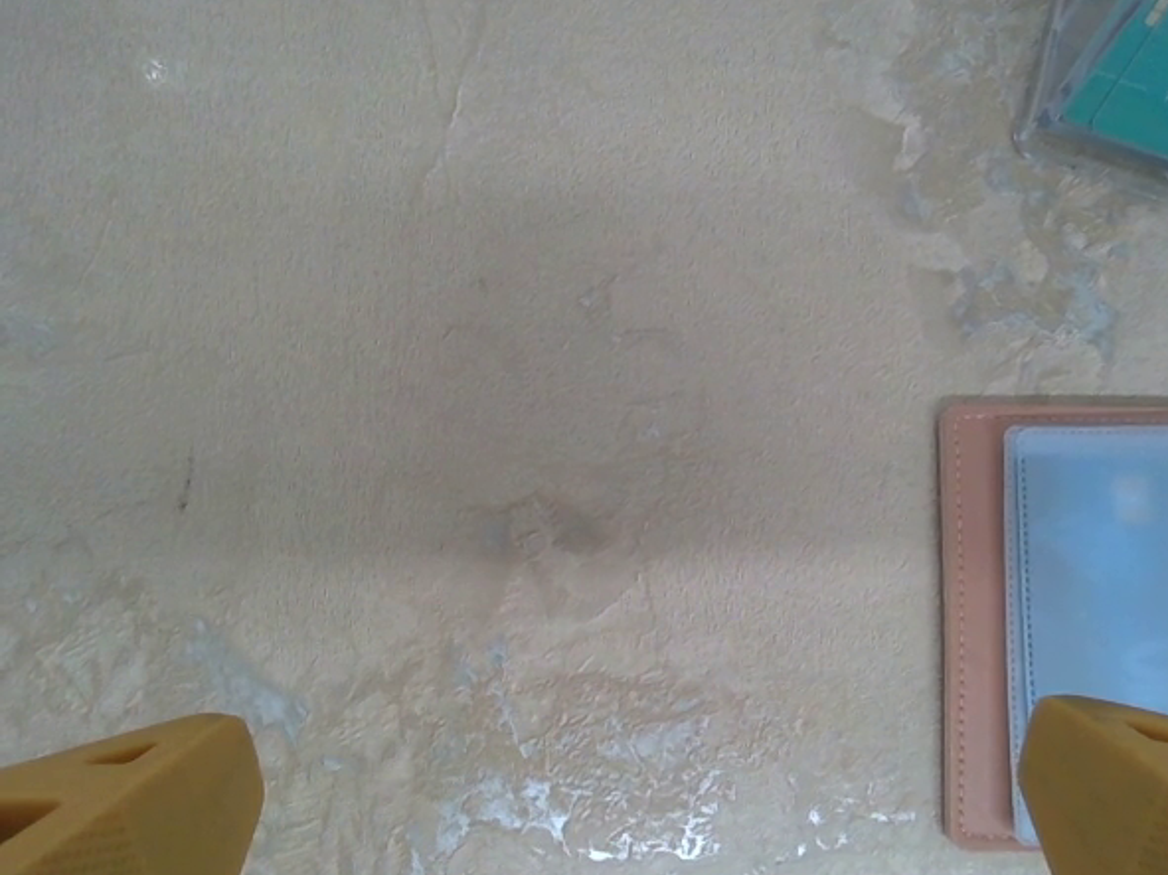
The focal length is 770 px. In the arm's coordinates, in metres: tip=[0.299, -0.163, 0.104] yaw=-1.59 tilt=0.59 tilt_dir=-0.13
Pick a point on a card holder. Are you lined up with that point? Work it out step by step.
Card holder: at (1135, 530)
Going straight down, the gripper lands at: (602, 650)
Gap right in the picture: about 0.124 m
Gap up in the picture: about 0.029 m
Picture right, in the arm's axes = (cos(yaw), sin(yaw)) = (cos(-1.59), sin(-1.59)) = (-0.019, -1.000)
Picture up, in the arm's axes = (-sin(yaw), cos(yaw)) = (1.000, -0.019)
Move = gap right * picture right + gap up * picture up = 0.124 * (-0.019, -1.000) + 0.029 * (1.000, -0.019) = (0.027, -0.125) m
Goal = tip + move = (0.299, -0.163) + (0.027, -0.125) = (0.326, -0.288) m
Length of the move = sqrt(0.027^2 + (-0.125)^2) = 0.128 m
Lined up (within 0.02 m)? 0.128 >= 0.02, so no
